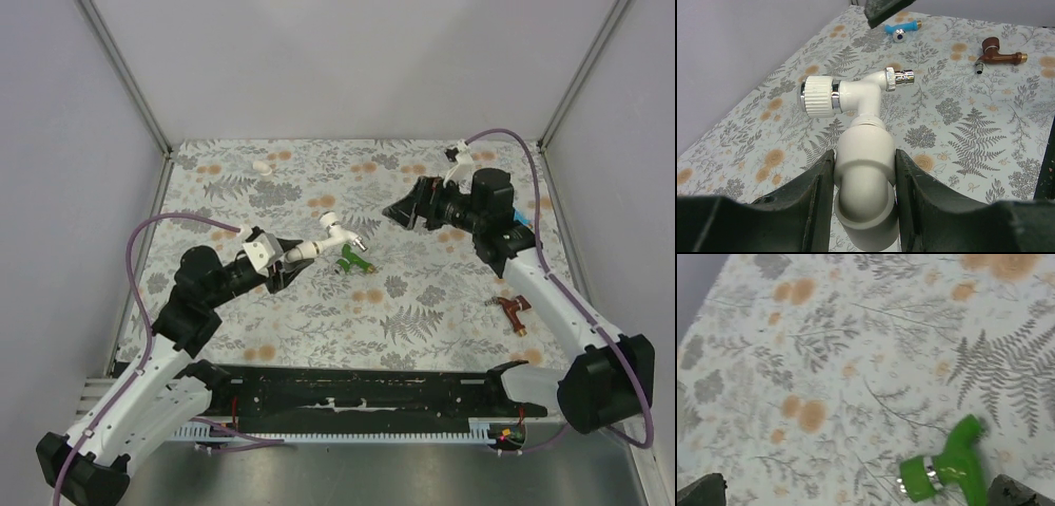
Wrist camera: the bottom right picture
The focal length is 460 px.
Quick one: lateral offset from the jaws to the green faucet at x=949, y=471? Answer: Right by 7.6 cm
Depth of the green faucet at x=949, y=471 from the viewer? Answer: 37.9 cm
